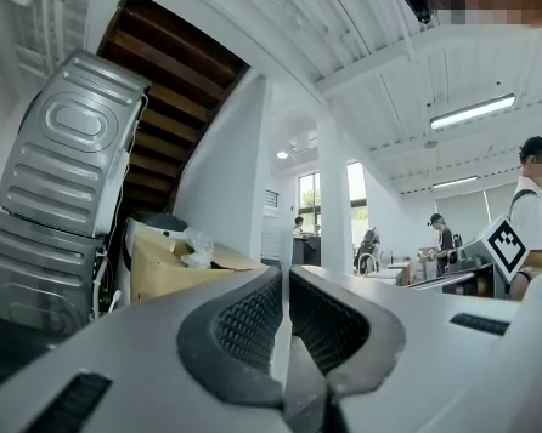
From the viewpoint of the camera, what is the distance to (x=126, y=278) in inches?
45.65

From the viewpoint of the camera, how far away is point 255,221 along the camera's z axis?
1186mm

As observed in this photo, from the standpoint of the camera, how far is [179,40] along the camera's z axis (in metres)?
0.96

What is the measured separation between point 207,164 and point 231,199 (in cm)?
73.7

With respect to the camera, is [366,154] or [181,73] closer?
[181,73]

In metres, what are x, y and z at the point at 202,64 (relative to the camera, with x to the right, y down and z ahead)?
(-0.634, -1.312, 1.225)

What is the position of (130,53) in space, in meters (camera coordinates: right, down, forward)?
(-1.161, -1.229, 0.897)

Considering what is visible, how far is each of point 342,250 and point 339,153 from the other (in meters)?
0.96

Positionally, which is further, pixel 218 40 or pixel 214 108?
pixel 214 108

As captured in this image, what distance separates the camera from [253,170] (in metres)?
1.24

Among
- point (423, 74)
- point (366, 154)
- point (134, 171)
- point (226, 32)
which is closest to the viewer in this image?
point (226, 32)

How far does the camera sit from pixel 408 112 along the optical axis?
1786 mm

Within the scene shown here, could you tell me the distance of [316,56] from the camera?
1278mm

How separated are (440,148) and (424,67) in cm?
209.9

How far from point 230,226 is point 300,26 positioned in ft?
5.46

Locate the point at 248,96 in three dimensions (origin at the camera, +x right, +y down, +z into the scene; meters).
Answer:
(-0.226, -1.132, 1.495)

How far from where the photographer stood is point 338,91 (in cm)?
151.0

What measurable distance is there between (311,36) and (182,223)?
6.546 ft

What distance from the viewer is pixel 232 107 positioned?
5.512 ft

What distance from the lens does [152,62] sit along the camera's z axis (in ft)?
3.34

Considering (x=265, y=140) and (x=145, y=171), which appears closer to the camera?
(x=265, y=140)

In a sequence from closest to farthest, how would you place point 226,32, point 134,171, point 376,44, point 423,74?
point 226,32 < point 376,44 < point 423,74 < point 134,171

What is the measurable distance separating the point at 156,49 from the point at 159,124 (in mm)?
702
